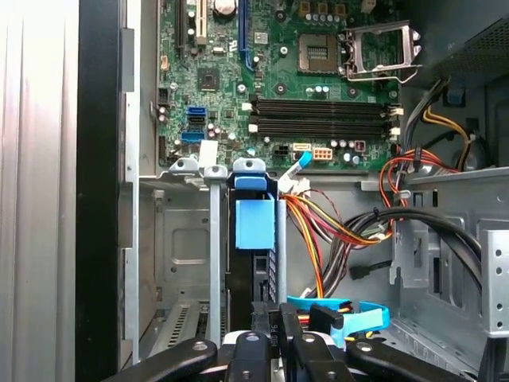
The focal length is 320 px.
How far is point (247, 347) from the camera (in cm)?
10.4
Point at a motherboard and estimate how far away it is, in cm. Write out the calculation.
Location: (253, 79)
Opposite edges: (159, 85), (398, 85)
Apparent size = 398 - 159 = 239 px
Real size ≈ 24.5 cm
Depth = focal length * real size / apparent size = 320 * 24.5 / 239 = 32.8 cm
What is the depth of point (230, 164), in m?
0.313
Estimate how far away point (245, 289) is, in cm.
17.4
